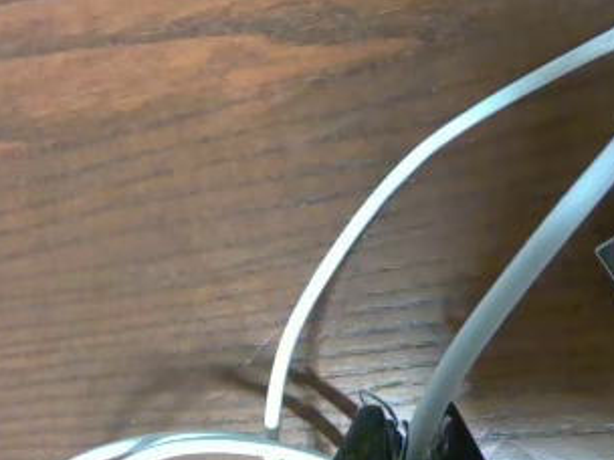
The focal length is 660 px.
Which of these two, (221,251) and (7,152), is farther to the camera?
(7,152)

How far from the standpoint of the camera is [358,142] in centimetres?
13.1

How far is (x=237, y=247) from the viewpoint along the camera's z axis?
0.14m

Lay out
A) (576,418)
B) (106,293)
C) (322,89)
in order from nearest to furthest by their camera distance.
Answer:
1. (576,418)
2. (322,89)
3. (106,293)

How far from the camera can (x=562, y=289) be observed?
114 mm

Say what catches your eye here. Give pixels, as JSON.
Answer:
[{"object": "white cable", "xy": [544, 241]}]

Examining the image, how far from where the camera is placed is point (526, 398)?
0.12 meters

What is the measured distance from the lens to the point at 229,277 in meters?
0.14

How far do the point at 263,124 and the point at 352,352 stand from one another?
0.05 m

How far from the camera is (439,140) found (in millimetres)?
124

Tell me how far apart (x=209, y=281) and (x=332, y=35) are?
0.06 meters

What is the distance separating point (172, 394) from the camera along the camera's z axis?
15.1 centimetres

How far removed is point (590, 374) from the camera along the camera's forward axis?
4.41 inches

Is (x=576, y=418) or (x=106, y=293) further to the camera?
(x=106, y=293)

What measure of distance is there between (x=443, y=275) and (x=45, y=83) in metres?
0.11

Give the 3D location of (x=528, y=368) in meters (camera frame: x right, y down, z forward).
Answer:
(0.041, 0.026, 0.117)

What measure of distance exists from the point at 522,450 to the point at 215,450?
2.58 inches

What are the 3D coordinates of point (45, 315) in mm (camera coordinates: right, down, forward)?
(-62, 21, 167)
